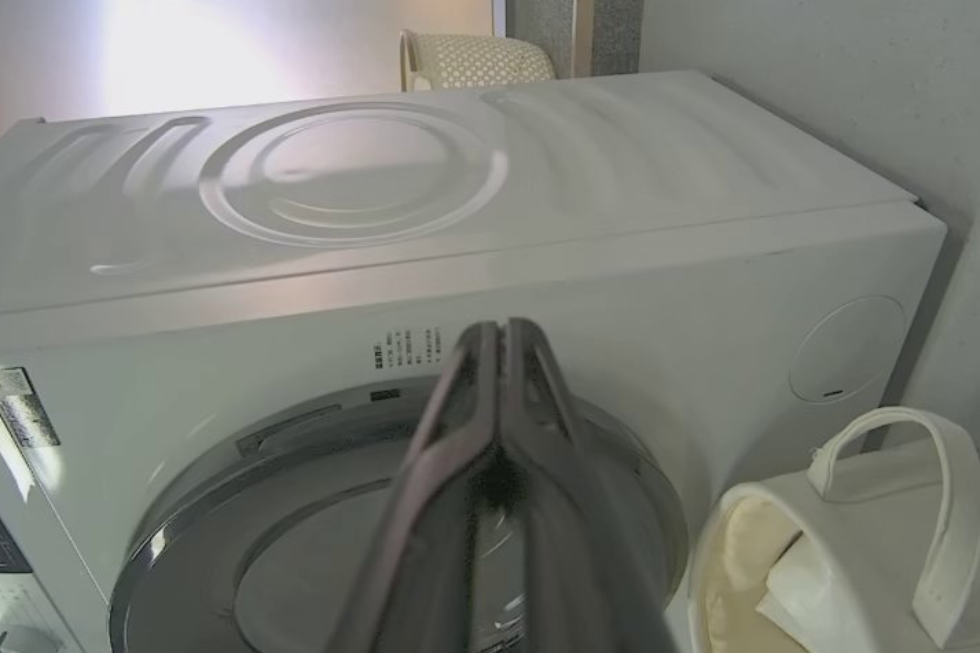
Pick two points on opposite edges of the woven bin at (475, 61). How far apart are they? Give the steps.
Actual size ~ 26.7 cm
Endpoints: (400, 61), (551, 61)
Apparent size = 551 - 400 = 151 px
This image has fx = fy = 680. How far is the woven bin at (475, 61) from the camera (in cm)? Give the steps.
Distance from the camera = focal length * actual size / apparent size = 680 * 26.7 / 151 = 120.2 cm
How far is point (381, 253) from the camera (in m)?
0.49
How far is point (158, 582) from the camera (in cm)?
47.4
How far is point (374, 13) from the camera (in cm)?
134.0
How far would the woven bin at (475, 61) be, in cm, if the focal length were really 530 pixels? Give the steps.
Distance from the camera = focal length * actual size / apparent size = 530 * 26.7 / 151 = 93.7 cm
